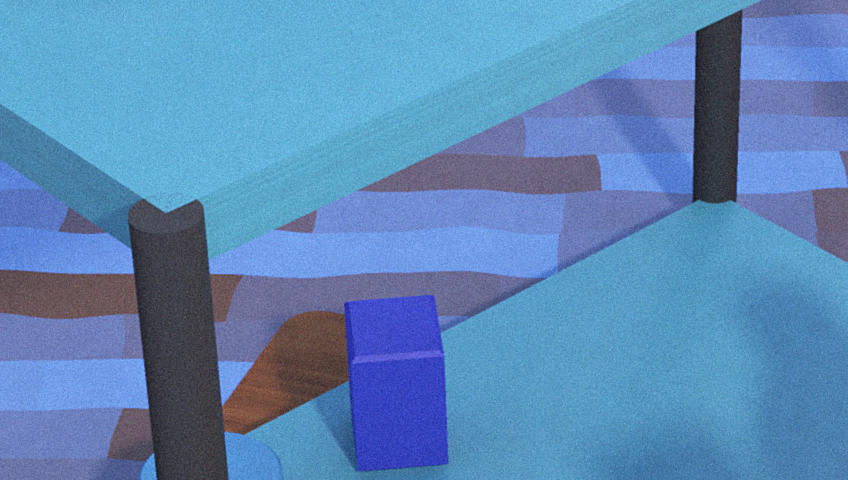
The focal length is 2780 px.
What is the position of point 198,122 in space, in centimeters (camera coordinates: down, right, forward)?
(-2.6, -4.9, 60.4)

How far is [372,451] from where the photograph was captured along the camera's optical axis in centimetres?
85.3

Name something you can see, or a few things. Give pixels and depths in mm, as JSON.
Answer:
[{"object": "block", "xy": [396, 383], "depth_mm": 840}]

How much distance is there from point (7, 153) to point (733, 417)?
0.33m

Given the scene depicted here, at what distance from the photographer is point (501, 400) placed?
887 millimetres

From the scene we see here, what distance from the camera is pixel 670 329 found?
0.92m

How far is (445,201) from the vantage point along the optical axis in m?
1.02

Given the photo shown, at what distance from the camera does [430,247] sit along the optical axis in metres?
0.99

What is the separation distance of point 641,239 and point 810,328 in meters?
0.08

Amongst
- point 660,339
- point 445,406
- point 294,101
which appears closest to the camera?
point 294,101

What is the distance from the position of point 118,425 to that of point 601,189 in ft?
0.70

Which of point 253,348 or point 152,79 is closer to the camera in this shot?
point 152,79

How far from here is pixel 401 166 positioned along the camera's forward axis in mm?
614

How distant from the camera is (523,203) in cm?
101.6

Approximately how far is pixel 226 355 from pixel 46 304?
0.241 ft

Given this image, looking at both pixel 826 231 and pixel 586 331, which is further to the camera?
pixel 826 231

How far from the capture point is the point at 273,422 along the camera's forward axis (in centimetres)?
88.1

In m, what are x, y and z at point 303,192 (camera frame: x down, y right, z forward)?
(-0.010, -0.026, 0.597)
